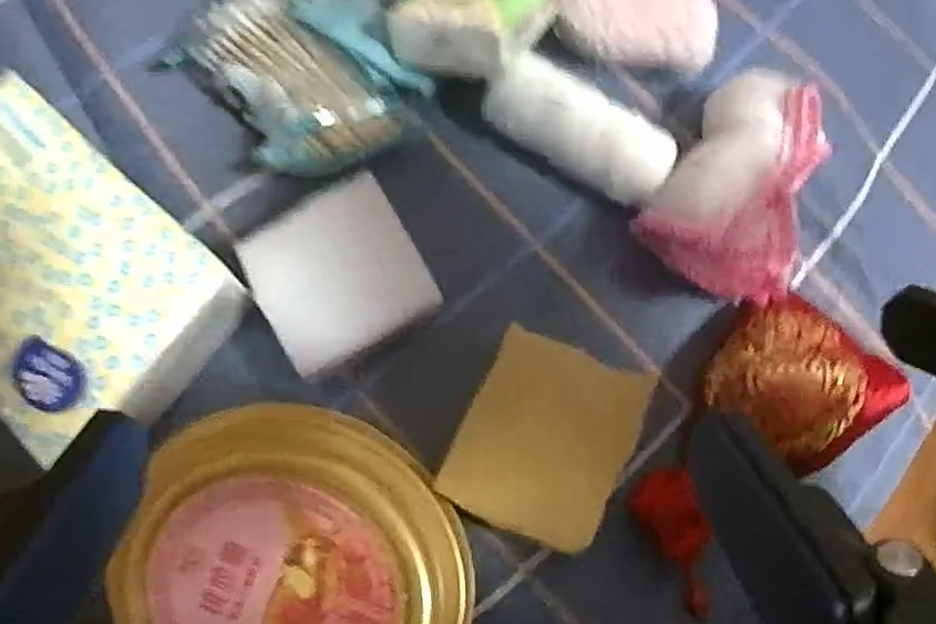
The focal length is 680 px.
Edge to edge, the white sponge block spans 5.7 cm.
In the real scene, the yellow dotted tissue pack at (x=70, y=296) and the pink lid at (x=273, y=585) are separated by 11.2 cm, point to point.
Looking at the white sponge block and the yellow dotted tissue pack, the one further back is the white sponge block.
